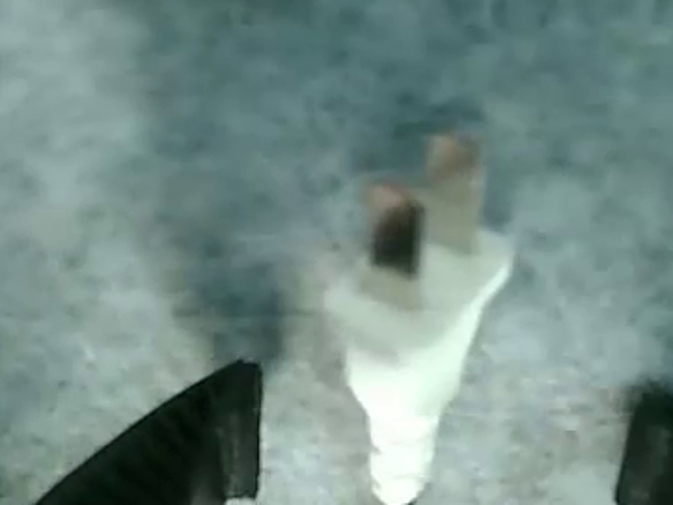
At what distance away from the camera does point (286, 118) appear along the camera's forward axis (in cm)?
10.0

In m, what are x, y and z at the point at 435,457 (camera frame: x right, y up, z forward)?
(0.014, -0.030, 0.123)

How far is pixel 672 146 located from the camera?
9.7cm

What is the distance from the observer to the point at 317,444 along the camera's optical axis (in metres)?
0.12

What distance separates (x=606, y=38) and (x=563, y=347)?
0.135 ft

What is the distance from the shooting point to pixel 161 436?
104 mm

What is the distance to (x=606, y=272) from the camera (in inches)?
4.16

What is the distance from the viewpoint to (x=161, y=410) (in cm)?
10.6

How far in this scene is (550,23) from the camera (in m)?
0.09

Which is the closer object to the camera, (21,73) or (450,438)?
(21,73)

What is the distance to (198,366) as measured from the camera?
4.69 inches

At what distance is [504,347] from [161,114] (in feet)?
0.18

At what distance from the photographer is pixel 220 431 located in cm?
10.7

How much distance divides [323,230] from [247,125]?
0.65 inches

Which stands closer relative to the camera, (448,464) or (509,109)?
(509,109)

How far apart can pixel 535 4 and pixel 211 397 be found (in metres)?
0.06

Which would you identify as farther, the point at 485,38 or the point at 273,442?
the point at 273,442

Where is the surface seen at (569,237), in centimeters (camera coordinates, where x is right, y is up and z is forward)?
(2.9, 0.2, 10.4)

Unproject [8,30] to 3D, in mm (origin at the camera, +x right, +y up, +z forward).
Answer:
(-38, 26, 98)
